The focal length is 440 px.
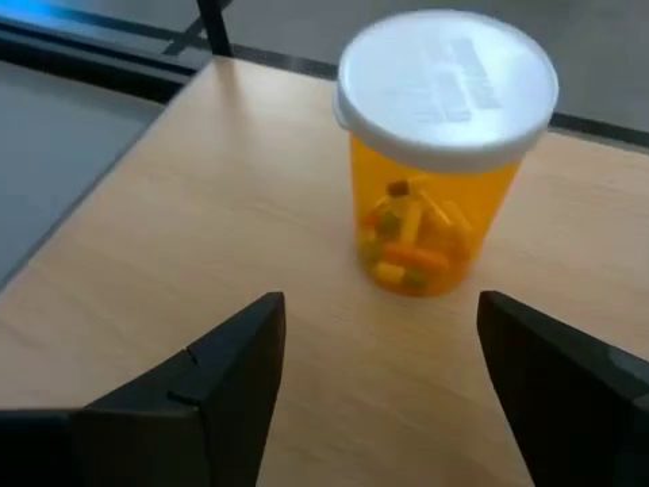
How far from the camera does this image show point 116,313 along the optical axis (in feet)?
0.453

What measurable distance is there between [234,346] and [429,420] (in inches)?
2.49

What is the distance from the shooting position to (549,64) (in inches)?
3.44

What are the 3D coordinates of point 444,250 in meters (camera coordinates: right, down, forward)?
(0.031, 0.002, 0.112)

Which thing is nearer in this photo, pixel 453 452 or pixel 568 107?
pixel 453 452

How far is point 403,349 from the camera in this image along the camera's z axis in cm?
12.4

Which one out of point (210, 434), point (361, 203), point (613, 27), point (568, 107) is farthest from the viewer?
point (613, 27)

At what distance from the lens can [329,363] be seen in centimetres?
12.4

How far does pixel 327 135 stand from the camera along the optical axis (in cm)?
17.4

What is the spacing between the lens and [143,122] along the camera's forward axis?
25.4 centimetres

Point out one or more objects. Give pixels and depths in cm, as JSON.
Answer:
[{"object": "upright orange pill bottle", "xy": [441, 171], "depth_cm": 8.1}, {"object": "wooden shelf", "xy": [164, 232], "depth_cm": 15.4}]

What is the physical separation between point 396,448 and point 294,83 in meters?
0.151

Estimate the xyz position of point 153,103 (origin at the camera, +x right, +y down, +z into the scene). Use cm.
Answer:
(-10.0, -8.3, 26.3)

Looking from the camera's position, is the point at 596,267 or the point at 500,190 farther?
the point at 596,267

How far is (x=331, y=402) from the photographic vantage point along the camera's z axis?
0.118m

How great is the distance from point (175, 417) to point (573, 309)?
0.385 feet

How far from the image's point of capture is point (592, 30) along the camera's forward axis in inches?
67.23

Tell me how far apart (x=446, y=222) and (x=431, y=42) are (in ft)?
0.130
